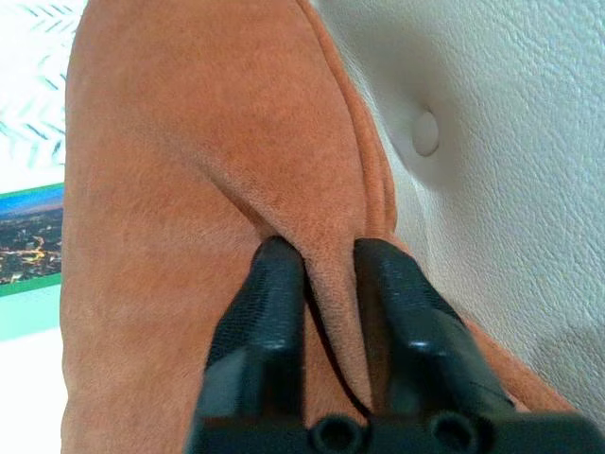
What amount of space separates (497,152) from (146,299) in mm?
129

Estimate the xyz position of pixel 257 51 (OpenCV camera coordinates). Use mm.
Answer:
(-13, -49, 110)

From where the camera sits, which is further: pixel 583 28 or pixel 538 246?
pixel 538 246

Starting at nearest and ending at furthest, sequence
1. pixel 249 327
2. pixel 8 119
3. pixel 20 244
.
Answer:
pixel 249 327 < pixel 20 244 < pixel 8 119

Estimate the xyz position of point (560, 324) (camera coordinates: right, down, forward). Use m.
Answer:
(0.086, 0.034, 0.128)

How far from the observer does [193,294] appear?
0.11 metres

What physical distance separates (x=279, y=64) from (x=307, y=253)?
58 millimetres

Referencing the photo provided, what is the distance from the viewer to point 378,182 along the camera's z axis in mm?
115

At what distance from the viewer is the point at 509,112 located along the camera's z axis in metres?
0.13

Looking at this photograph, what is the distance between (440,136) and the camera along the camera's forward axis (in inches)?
6.23

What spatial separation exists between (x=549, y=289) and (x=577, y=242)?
0.065 feet

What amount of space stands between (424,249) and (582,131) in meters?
0.09

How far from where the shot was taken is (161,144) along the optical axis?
113 millimetres

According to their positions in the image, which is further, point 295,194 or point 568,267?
point 568,267

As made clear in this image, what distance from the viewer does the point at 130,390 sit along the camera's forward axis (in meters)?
0.11

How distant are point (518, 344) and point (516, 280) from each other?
0.03m

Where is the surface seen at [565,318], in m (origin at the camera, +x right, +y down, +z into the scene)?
(0.086, 0.032, 0.126)

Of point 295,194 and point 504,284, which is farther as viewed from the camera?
point 504,284

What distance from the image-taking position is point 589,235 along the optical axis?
0.12 meters

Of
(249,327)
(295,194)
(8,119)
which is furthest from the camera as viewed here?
(8,119)

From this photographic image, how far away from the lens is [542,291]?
13.2cm

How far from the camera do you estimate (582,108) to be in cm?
11.1
